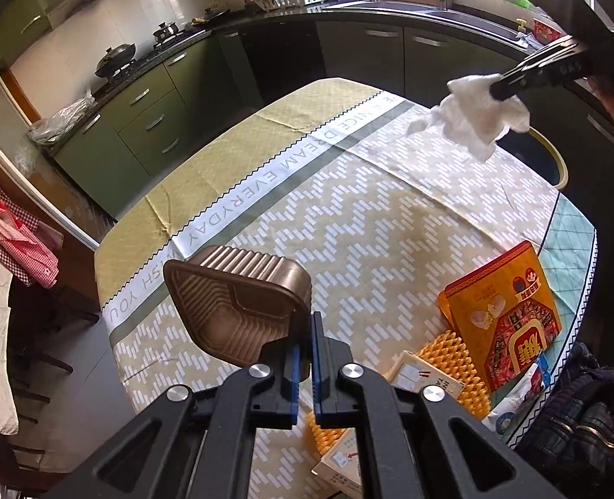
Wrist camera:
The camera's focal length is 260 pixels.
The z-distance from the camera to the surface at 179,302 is 11 cm.
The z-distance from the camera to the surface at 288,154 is 35 cm.
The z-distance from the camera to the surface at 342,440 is 14 cm.
